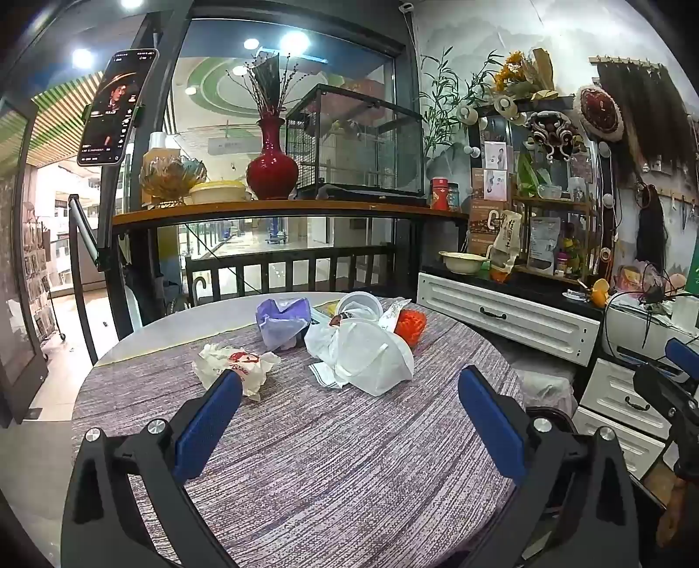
<question>Distance from camera: which is greater, the round desk located at (350, 459) or the limp white plastic bag located at (367, 354)?</question>
<answer>limp white plastic bag</answer>
<question>How far is the crumpled white paper wrapper located at (238, 365) from where the picture was taken? I need it in cm. Number only.</question>
<answer>30.5</answer>
<question>Please tell me the depth of the crushed lavender bag located at (282, 321) as seen from the camera. I need it in cm. Number only.</question>
<answer>42.8</answer>
<question>What's the camera depth reading for pixel (247, 481)? I need it in cm. Number only.</question>
<answer>19.1</answer>
<question>Which sits further from the lens, pixel (472, 197) or pixel (372, 344)?</question>
<answer>pixel (472, 197)</answer>
<question>I need to know: is pixel (239, 106) nearer the camera than pixel (311, 479) is?</question>
<answer>nope</answer>
